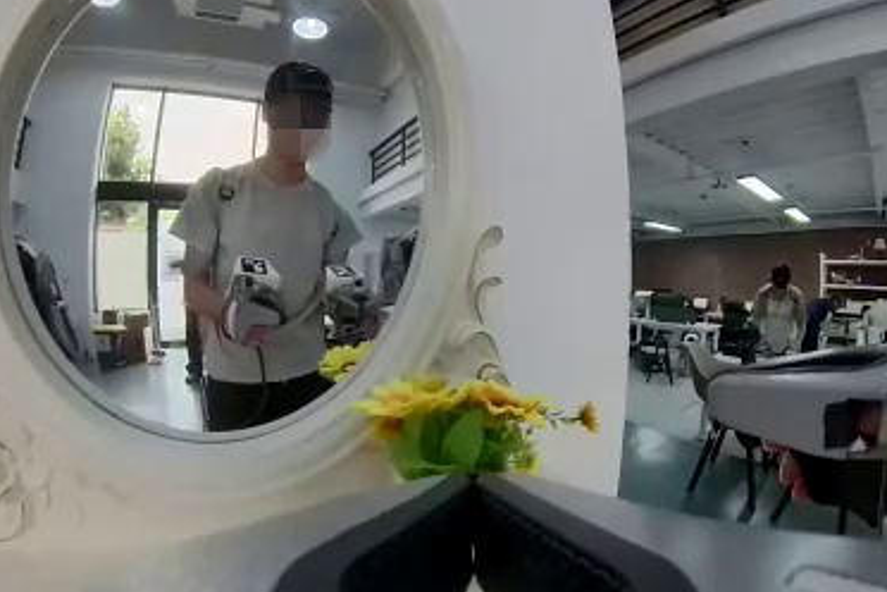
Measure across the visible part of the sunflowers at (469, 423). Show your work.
True size ≈ 22.3 cm
Opposite edges: (369, 428), (597, 418)
Apparent size = √((597 - 369)² + (428 - 418)²) = 228 px
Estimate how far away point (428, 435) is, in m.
0.288
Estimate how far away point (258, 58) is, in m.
0.313
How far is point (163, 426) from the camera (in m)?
0.271
